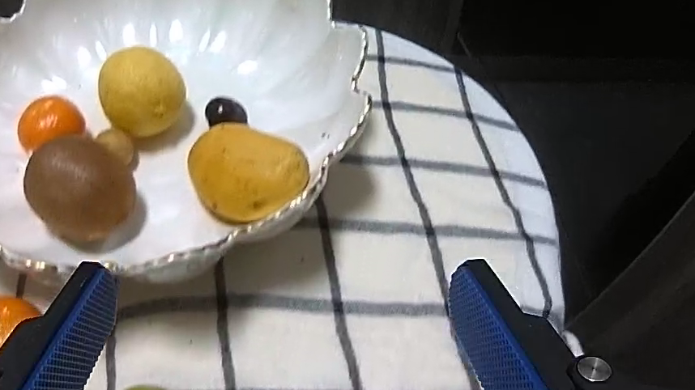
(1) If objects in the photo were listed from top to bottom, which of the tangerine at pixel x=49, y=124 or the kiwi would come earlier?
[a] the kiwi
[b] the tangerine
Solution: b
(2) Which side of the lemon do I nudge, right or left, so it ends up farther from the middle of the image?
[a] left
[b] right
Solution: b
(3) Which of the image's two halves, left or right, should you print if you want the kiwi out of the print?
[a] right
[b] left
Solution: a
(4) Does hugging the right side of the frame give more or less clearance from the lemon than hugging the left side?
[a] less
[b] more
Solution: b
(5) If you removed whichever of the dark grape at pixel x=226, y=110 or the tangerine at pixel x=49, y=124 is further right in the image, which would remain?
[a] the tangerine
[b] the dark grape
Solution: a
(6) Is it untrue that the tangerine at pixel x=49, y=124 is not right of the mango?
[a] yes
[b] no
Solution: b
